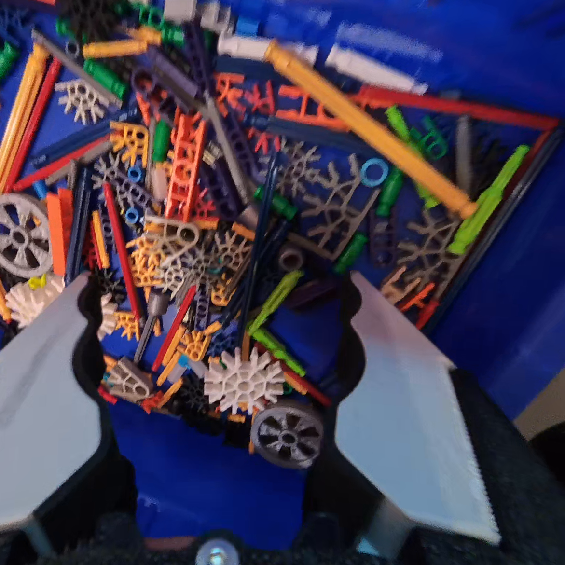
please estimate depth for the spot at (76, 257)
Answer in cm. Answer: 16.0 cm
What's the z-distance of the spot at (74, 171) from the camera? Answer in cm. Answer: 14.9 cm
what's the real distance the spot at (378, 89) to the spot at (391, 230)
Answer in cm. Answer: 4.7 cm
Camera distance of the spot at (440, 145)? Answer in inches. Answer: 5.7 in
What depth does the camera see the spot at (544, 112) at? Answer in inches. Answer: 5.3 in
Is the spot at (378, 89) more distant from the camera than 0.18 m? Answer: no
